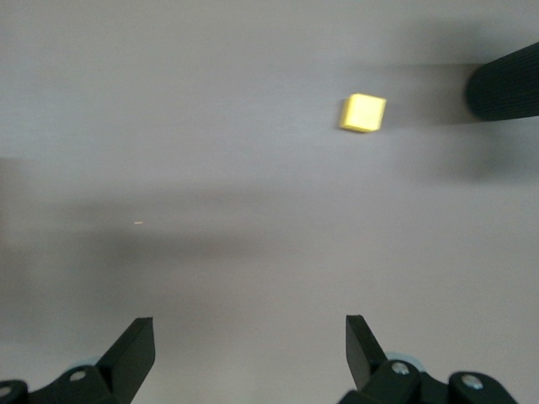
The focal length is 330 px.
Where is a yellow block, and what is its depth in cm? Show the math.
Position in the image: (362, 109)
Edge pixels: (342, 109), (381, 117)
Apparent size = √((381 - 342)² + (117 - 109)²) = 40 px
True size ≈ 6.3 cm
Depth = focal length · true size / apparent size = 330 · 6.3 / 40 = 52.0 cm
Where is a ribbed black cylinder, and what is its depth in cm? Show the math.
Position in the image: (502, 88)
Edge pixels: (501, 57), (501, 119)
Apparent size = 119 - 57 = 62 px
True size ≈ 9.1 cm
Depth = focal length · true size / apparent size = 330 · 9.1 / 62 = 48.4 cm
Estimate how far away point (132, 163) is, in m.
0.569
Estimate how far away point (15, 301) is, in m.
0.611
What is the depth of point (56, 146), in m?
0.564
